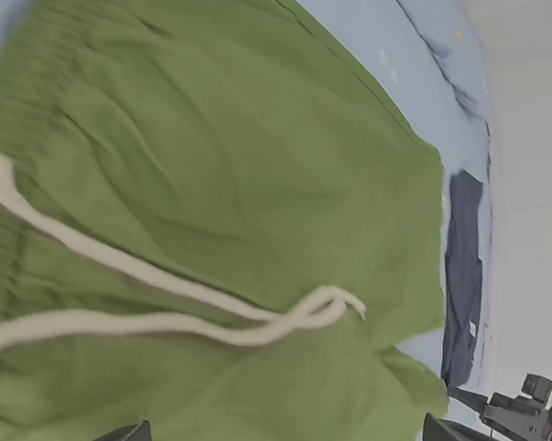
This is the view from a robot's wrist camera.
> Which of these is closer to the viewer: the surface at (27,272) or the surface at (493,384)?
the surface at (27,272)
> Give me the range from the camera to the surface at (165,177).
11.3 centimeters
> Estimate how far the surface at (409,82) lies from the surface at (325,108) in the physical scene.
30.2 centimeters
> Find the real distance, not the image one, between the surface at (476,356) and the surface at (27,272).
89.2 centimeters
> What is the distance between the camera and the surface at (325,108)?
19.5 centimeters
